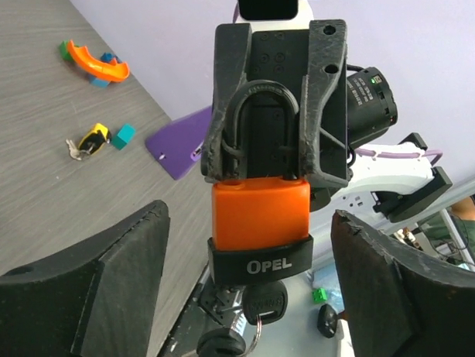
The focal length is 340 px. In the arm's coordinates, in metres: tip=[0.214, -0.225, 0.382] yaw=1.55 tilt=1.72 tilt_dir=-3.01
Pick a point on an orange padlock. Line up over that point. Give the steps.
Orange padlock: pixel (258, 210)
Spot straight below the gripper: (251, 213)
Error right in the picture ≈ -0.006 m (measured in the arm's xy plane; from this camera angle, the point appears right of the landing spot)
Error up in the picture ≈ -0.009 m
Picture right, in the arm's axes = (cos(yaw), sin(yaw)) = (cos(1.55), sin(1.55)) = (0.021, 1.000)
Picture up, in the arm's axes = (-sin(yaw), cos(yaw)) = (-1.000, 0.021)
Move = error right × picture right + error up × picture up = -0.006 × (0.021, 1.000) + (-0.009) × (-1.000, 0.021) = (0.009, -0.006) m
Goal = tip + move = (0.214, -0.225) + (0.009, -0.006) = (0.223, -0.231) m
Length of the move = √(0.009² + (-0.006)²) = 0.011 m
Lined up to begin with (within 0.02 m)? 0.011 < 0.02, so yes
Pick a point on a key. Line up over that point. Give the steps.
Key: pixel (264, 301)
Spot straight below the gripper: (251, 213)
Error right in the picture ≈ 0.030 m
Error up in the picture ≈ -0.021 m
Picture right, in the arm's axes = (cos(yaw), sin(yaw)) = (cos(1.55), sin(1.55)) = (0.021, 1.000)
Picture up, in the arm's axes = (-sin(yaw), cos(yaw)) = (-1.000, 0.021)
Move = error right × picture right + error up × picture up = 0.030 × (0.021, 1.000) + (-0.021) × (-1.000, 0.021) = (0.022, 0.030) m
Goal = tip + move = (0.214, -0.225) + (0.022, 0.030) = (0.236, -0.195) m
Length of the move = √(0.022² + 0.030²) = 0.037 m
Lined up to begin with (within 0.02 m)? 0.037 ≥ 0.02, so no
